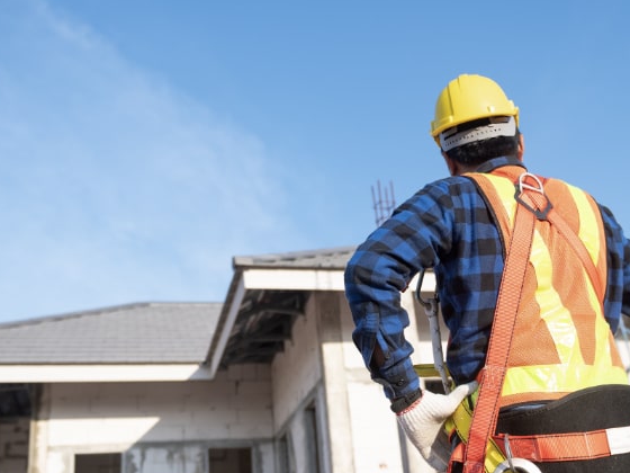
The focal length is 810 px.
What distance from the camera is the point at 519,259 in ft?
6.56

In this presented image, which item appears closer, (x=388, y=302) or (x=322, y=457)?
(x=388, y=302)

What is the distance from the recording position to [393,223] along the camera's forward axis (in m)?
2.07

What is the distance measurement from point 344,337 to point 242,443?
145 inches

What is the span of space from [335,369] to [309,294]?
1.14 meters

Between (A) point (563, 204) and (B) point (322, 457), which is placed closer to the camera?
(A) point (563, 204)

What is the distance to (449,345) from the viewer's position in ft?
6.83

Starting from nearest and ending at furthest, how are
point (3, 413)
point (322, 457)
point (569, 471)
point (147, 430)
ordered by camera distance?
point (569, 471) → point (322, 457) → point (147, 430) → point (3, 413)

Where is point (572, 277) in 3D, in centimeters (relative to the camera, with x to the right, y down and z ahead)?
(66, 11, 205)

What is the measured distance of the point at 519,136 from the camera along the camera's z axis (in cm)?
246

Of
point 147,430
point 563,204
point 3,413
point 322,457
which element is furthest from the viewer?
point 3,413

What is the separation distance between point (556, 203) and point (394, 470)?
7292mm

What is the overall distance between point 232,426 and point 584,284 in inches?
429

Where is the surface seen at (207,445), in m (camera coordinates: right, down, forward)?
(-1.62, 3.16, 12.24)

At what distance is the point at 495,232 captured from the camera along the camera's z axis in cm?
207

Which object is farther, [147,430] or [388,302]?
[147,430]

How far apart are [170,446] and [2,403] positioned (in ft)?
15.5

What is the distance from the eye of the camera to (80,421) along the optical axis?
12175 mm

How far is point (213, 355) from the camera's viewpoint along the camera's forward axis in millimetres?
11467

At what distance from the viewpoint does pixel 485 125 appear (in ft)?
7.80

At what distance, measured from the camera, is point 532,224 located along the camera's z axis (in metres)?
2.07

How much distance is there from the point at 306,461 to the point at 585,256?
29.0ft

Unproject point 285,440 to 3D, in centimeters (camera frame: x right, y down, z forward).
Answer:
(-45, 307, 1212)
